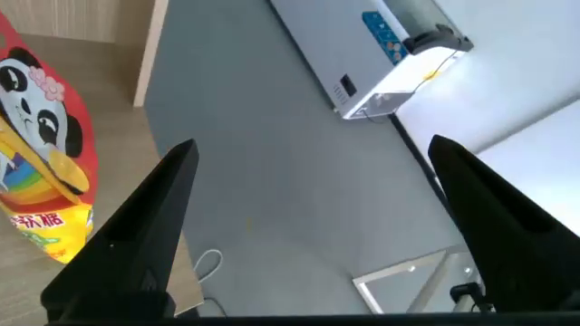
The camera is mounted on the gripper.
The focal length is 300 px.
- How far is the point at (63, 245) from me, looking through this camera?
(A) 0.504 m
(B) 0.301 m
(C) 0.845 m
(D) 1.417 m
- B
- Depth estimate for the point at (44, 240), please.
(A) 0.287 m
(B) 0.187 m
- A
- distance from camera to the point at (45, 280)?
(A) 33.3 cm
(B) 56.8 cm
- A
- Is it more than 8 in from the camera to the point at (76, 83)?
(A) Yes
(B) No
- A
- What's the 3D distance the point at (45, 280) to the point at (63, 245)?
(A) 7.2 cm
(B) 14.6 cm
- A
